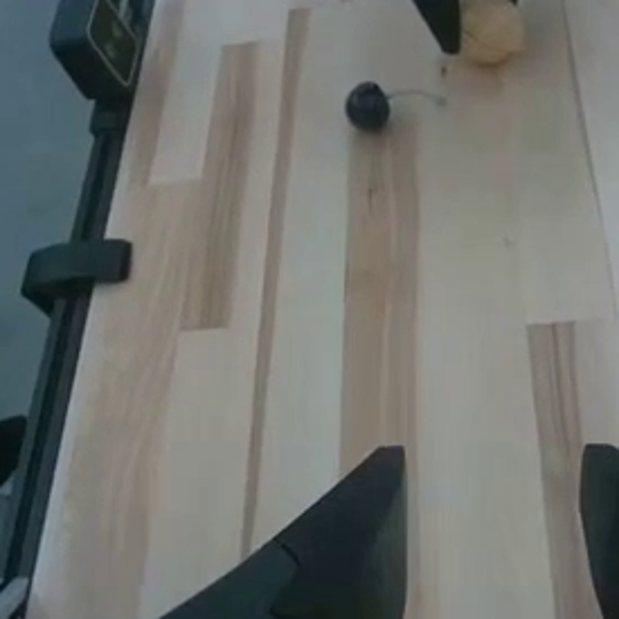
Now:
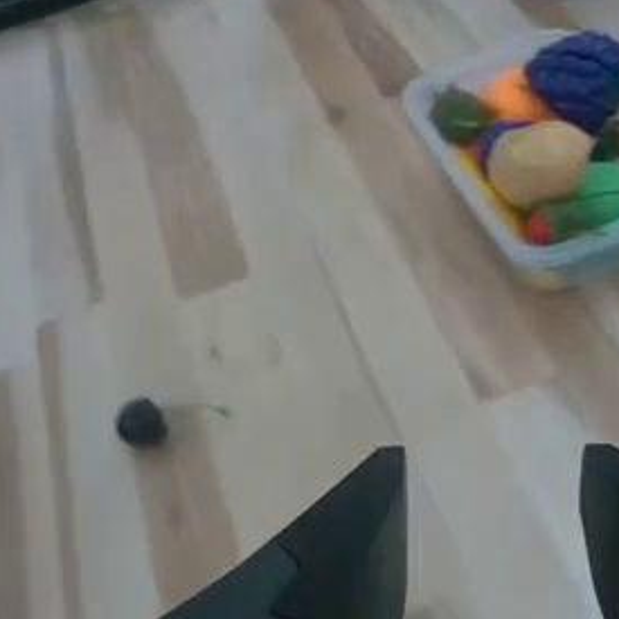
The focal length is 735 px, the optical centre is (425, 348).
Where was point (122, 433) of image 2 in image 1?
[348, 112]
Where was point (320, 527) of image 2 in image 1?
on the gripper
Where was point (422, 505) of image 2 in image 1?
[598, 245]
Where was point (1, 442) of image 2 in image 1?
[241, 98]
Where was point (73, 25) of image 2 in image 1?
out of view
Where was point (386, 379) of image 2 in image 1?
[597, 131]
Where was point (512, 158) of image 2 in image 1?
out of view
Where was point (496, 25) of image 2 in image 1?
out of view
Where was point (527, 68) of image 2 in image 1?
out of view
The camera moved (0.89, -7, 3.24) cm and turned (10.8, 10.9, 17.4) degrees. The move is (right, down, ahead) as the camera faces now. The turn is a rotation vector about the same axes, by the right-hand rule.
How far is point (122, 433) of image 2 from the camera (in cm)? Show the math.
Same point in image 1: (348, 112)
Lens distortion: small
Corrected for the turn = (348, 112) rotated by (-10.8, -10.9, -17.4) degrees = (162, 304)
Parallax in y = 304 - 433 = -129 px
Pixels from centre = 304 - 348 = -44 px
Depth = (focal length * move down - pixels from centre * move ahead) / parallax = (735 * (-7) - (-44) * 3.24) / (-129) = (-5145 - (-142.56)) / (-129) = -5002.44 / (-129) = 38.8 cm
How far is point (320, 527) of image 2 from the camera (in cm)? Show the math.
Same point in image 1: it moves with the camera, so can't triangulate
Estimated depth ~ 7.7 cm
